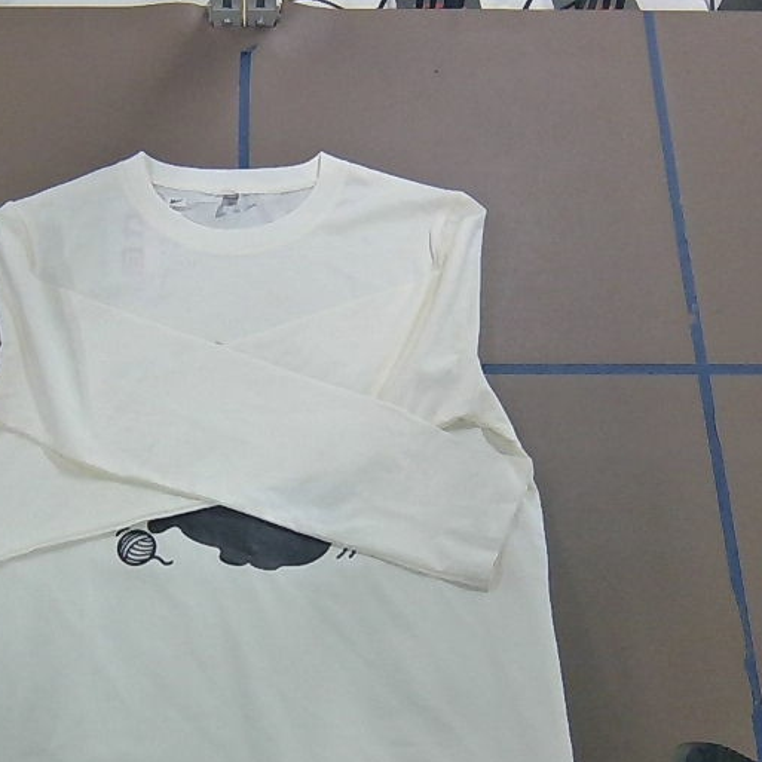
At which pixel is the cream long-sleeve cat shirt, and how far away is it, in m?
(232, 504), 0.849 m
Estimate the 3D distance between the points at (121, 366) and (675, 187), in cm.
54.5
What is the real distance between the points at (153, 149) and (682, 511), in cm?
57.7
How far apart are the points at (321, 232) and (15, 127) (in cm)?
31.2
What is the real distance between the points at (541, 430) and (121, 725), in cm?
42.5
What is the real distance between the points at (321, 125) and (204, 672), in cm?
53.4
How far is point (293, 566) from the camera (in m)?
0.831
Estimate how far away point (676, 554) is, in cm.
84.6
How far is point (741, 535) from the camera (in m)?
0.852
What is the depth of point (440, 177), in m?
0.975
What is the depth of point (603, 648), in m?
0.817
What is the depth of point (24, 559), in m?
0.834
